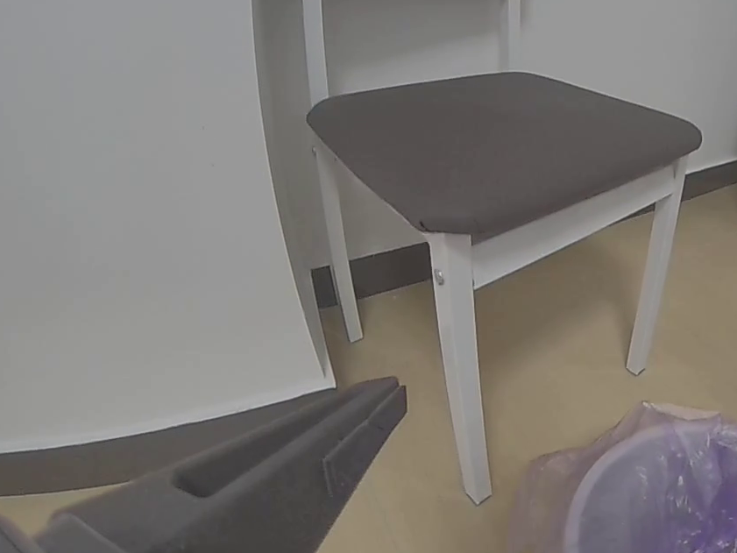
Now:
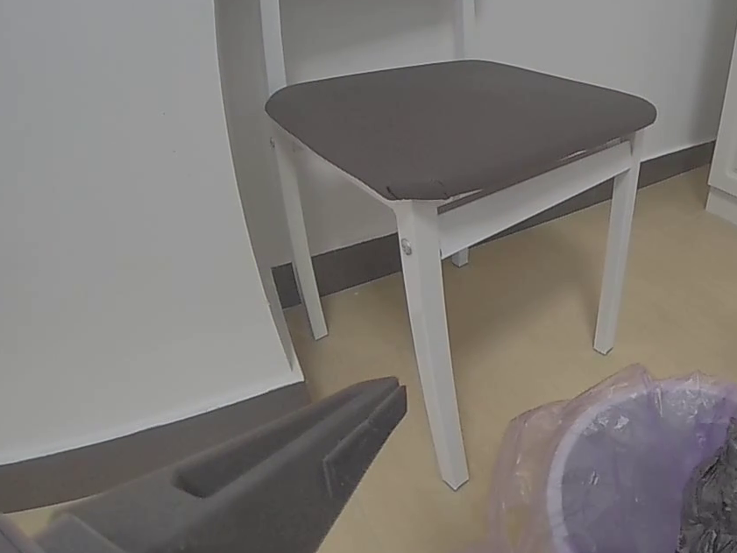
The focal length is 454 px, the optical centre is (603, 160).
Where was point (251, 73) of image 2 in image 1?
[291, 82]
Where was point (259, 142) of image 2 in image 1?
[299, 148]
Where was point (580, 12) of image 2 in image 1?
[627, 23]
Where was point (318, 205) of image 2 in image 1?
[358, 210]
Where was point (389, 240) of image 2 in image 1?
[426, 255]
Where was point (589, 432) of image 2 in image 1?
[610, 472]
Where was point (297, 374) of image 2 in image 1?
[329, 379]
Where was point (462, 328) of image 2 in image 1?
[495, 339]
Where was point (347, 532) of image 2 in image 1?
[367, 537]
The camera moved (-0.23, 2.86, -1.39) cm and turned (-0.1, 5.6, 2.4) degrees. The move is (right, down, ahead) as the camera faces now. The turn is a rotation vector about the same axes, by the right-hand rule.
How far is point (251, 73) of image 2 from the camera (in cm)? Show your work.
Match in image 1: (291, 82)
Lens distortion: too large to triangulate
Depth by eye ~ 57.0 cm
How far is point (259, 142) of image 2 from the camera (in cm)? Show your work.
Match in image 1: (299, 148)
Lens distortion: too large to triangulate
Depth by eye ~ 60.9 cm
